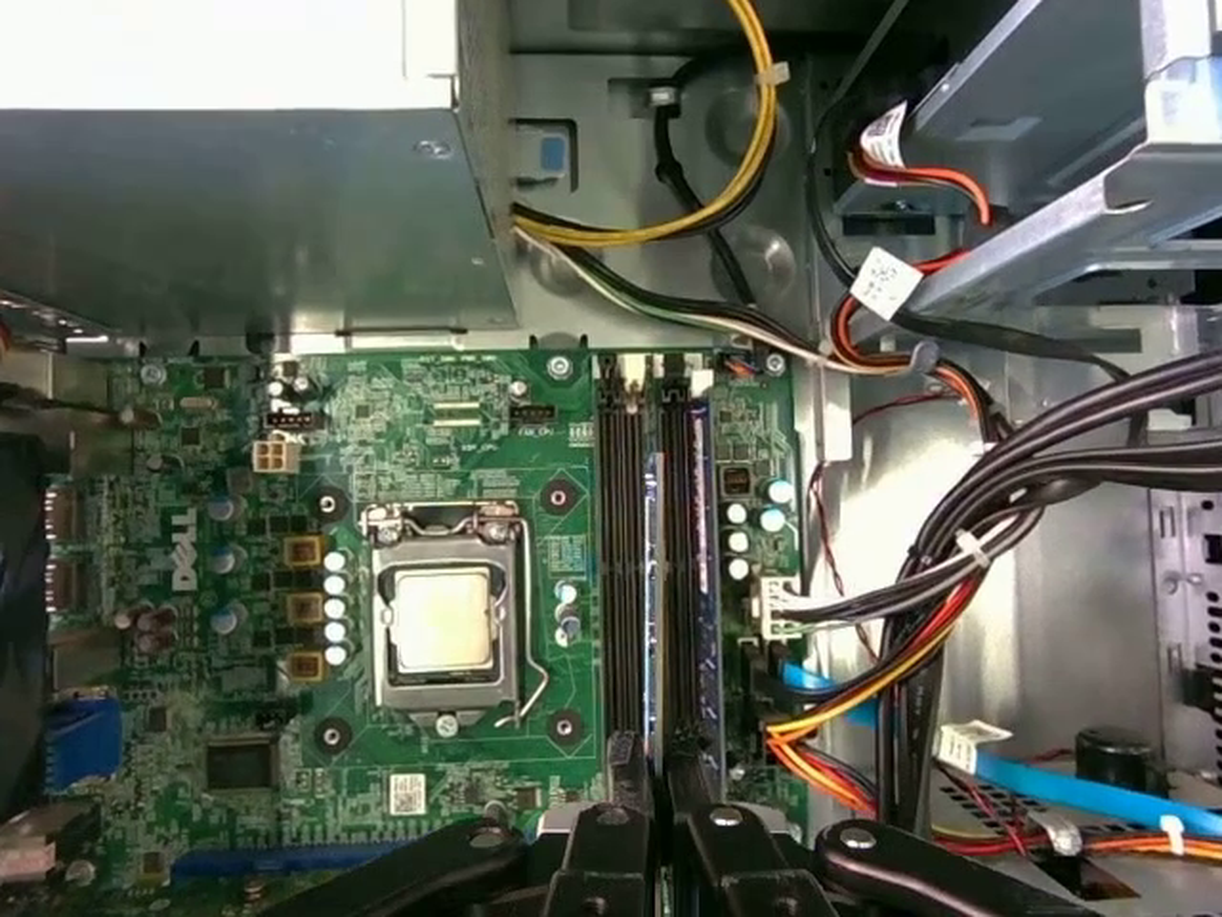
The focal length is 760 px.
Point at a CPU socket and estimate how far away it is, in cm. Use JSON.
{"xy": [447, 558], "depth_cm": 24.3}
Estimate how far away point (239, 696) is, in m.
0.24
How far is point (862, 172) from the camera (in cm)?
21.3
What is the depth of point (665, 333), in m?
0.26
